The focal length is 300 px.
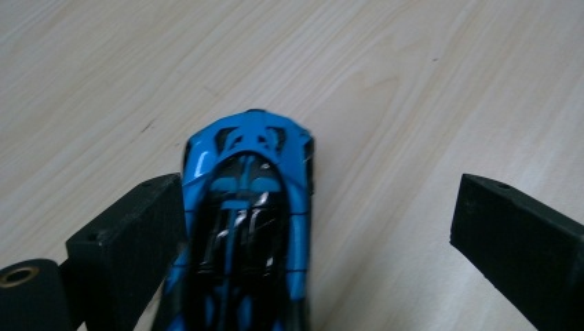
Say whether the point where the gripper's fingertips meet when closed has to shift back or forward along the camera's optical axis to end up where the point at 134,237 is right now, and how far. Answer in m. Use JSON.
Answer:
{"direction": "back", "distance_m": 0.048}

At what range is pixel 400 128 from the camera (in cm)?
17.7

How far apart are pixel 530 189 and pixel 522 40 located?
0.343ft

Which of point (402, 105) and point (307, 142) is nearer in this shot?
point (307, 142)

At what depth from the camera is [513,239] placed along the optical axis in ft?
0.233

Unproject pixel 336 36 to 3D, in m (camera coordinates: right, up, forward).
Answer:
(0.031, 0.091, 0.210)

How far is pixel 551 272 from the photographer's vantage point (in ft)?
0.204

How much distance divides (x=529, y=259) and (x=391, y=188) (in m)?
0.096

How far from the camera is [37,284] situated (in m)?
0.052

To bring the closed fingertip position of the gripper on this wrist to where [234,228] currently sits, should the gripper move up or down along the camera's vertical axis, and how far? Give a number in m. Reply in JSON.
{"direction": "down", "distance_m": 0.019}

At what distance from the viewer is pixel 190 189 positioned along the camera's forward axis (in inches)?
5.75

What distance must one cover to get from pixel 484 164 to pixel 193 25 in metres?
0.220

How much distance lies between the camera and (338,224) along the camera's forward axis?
0.158 m

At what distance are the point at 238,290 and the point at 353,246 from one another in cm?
6.4

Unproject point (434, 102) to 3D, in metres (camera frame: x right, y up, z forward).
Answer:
(0.087, 0.038, 0.181)

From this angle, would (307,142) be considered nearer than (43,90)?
Yes

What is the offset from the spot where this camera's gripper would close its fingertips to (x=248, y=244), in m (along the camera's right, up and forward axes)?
(-0.027, -0.025, 0.009)

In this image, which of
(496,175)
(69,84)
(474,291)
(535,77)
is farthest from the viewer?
(69,84)

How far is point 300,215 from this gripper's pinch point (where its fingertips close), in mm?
28

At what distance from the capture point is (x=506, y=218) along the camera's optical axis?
0.072 meters

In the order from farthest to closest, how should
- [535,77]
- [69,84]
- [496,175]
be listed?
[69,84], [535,77], [496,175]

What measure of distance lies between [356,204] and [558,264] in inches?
4.03

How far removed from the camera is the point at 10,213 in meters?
0.179

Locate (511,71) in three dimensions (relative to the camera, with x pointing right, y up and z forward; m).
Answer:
(0.137, 0.059, 0.185)

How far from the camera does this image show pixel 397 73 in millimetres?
192

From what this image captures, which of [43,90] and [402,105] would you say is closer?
[402,105]

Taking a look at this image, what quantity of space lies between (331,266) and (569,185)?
5.17 inches
